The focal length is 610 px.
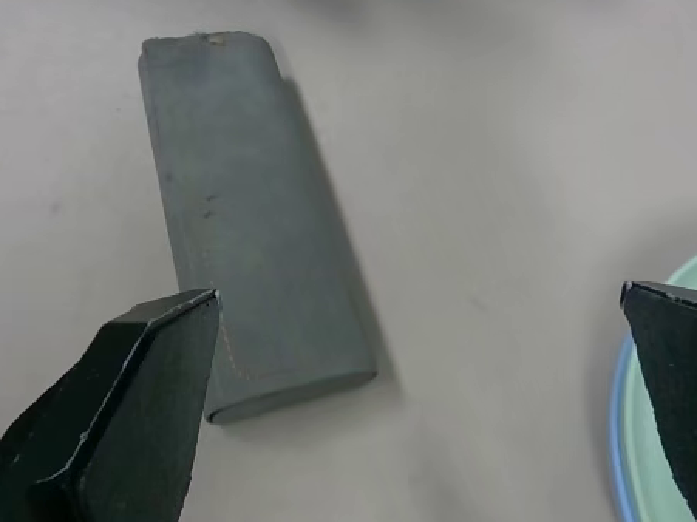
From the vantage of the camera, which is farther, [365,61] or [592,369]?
[365,61]

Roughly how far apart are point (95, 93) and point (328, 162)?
0.106 meters

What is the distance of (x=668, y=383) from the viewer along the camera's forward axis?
8.9 centimetres

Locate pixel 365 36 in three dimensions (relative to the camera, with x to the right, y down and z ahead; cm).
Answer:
(0.9, -11.3, 30.3)

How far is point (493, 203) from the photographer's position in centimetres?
27.3

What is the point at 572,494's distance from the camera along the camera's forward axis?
0.731 ft

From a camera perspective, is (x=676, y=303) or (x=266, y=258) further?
(x=266, y=258)

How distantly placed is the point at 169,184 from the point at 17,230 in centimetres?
6.2

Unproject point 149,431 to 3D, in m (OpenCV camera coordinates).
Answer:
(-0.024, 0.021, 0.074)

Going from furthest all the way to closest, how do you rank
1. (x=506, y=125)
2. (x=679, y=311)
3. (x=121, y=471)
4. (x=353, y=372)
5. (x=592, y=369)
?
(x=506, y=125)
(x=592, y=369)
(x=353, y=372)
(x=679, y=311)
(x=121, y=471)

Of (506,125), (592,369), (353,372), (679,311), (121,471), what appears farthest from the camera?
(506,125)

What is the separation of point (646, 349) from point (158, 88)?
202 millimetres

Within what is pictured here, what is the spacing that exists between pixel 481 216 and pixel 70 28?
8.09 inches

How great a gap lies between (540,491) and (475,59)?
0.207 m

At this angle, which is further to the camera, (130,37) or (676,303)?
(130,37)

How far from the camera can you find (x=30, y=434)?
0.207ft

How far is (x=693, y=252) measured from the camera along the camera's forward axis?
0.281 metres

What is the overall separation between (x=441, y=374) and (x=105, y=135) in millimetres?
170

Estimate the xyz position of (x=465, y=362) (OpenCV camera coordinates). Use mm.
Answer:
(46, 39, 239)

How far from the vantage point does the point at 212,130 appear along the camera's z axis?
23.4 cm

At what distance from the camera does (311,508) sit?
0.209m

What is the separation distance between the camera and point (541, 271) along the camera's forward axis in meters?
0.262

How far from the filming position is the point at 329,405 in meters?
0.224
